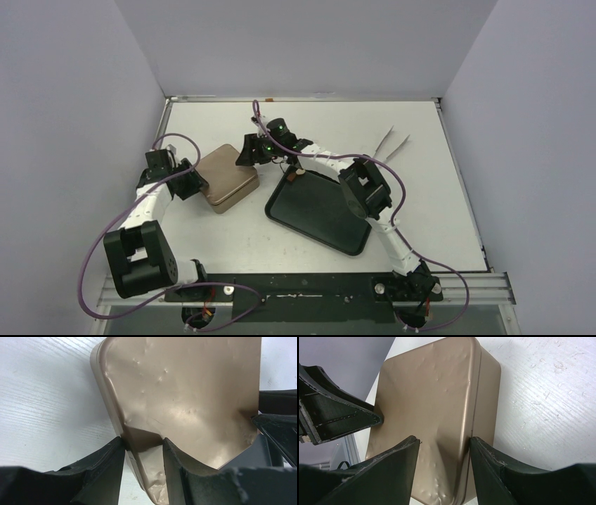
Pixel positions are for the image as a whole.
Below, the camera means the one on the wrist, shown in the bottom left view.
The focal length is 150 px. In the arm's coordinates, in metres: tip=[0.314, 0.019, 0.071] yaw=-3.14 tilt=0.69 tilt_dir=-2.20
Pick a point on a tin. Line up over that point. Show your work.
Tin: at (182, 389)
Spot straight below the gripper: (142, 440)
Gap right in the picture ≈ 0.038 m
Gap up in the picture ≈ 0.048 m
Picture right, in the arm's axes = (cos(yaw), sin(yaw)) = (cos(-3.14), sin(-3.14)) = (-1.000, -0.002)
Picture up, in the arm's axes = (-sin(yaw), cos(yaw)) = (0.002, -1.000)
Move = gap right × picture right + gap up × picture up = 0.038 × (-1.000, -0.002) + 0.048 × (0.002, -1.000) = (-0.038, -0.048) m
New position = tip + move = (0.314, 0.019) + (-0.038, -0.048) = (0.276, -0.029) m
Length of the move = √((-0.038)² + (-0.048)²) = 0.061 m
Lined up already (within 0.02 m)? 0.061 ≥ 0.02, so no
